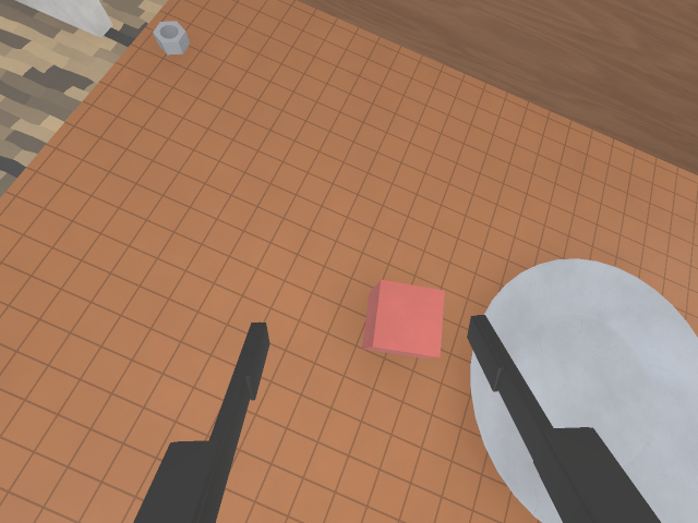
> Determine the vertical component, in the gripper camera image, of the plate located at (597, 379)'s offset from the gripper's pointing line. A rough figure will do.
12 centimeters down
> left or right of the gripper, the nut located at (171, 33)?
left
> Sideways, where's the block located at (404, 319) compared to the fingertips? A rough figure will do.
3 centimeters right
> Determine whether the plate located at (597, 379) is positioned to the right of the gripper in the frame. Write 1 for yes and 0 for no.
1
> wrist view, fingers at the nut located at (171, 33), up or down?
up
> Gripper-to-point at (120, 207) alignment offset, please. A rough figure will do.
20 centimeters left; 1 centimeter up
